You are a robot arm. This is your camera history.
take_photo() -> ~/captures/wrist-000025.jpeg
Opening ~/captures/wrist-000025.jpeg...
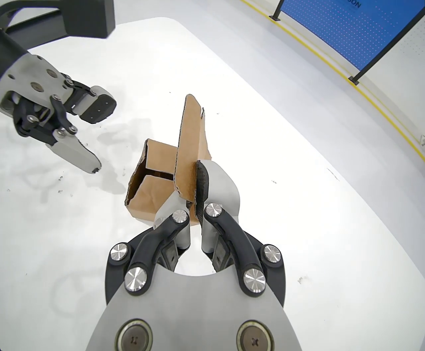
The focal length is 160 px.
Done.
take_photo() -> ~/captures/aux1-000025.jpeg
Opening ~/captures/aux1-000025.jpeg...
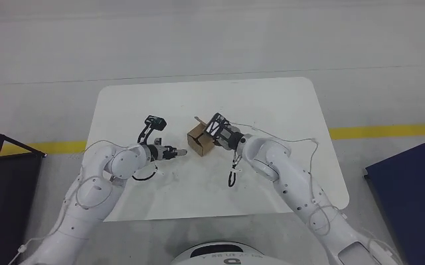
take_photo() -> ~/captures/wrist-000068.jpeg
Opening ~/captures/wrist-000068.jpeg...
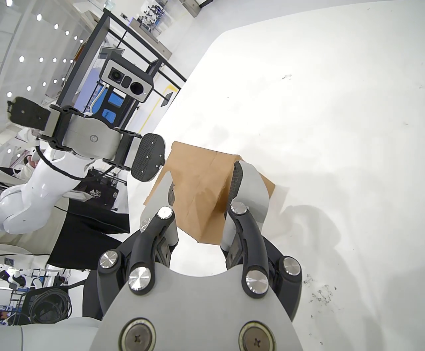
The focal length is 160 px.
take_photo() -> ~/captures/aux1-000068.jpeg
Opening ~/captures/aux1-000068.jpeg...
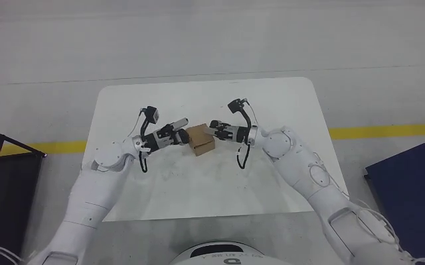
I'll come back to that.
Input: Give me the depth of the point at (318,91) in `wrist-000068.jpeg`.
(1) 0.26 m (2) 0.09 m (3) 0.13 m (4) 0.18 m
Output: (4) 0.18 m
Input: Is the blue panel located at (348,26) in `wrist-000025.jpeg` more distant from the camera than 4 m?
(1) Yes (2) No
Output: (2) No
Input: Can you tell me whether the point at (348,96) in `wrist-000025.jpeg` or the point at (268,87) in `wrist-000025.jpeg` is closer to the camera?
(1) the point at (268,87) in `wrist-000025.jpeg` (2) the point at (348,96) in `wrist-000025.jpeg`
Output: (1) the point at (268,87) in `wrist-000025.jpeg`
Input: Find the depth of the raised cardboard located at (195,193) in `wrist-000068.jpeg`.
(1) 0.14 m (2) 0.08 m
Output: (1) 0.14 m
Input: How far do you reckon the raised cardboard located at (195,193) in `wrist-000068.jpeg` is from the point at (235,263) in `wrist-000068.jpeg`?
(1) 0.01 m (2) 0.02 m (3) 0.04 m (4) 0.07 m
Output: (4) 0.07 m
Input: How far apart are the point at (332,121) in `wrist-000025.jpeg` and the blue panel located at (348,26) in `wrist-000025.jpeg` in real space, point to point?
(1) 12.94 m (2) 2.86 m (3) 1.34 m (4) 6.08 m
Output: (3) 1.34 m
